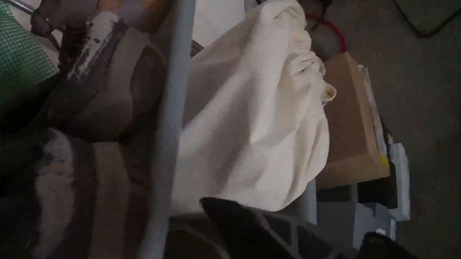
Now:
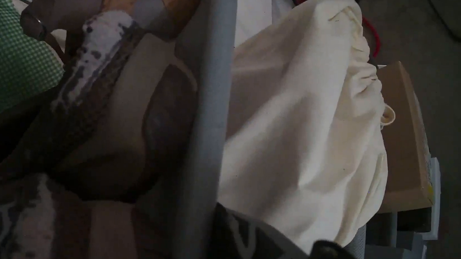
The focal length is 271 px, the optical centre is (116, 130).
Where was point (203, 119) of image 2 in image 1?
[171, 80]
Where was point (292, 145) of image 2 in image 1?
[245, 113]
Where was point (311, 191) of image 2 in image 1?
[260, 145]
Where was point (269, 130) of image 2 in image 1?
[227, 104]
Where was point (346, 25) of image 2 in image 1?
[287, 21]
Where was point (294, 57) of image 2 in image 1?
[245, 47]
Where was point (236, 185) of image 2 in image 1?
[205, 151]
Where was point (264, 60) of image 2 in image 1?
[226, 54]
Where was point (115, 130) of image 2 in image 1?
[112, 86]
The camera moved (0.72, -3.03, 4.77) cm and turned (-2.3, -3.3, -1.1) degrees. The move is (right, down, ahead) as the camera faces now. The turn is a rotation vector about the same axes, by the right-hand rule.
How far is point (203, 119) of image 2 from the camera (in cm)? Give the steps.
Match in image 1: (171, 80)
Lens distortion: small
Corrected for the turn = (171, 80) rotated by (2.3, 3.3, 1.1) degrees = (189, 69)
Disparity in y = 69 - 119 = -50 px
Pixels from centre = 69 - 130 = -61 px
Depth = (focal length · move down - pixels from centre · move ahead) / disparity = (271 · (-3.03) - (-61) · 4.77) / (-50) = (-821.13 - (-290.97)) / (-50) = -530.16 / (-50) = 10.6 cm
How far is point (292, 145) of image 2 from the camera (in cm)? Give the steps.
Match in image 1: (245, 113)
Lens distortion: too large to triangulate
Depth ≈ 16.3 cm
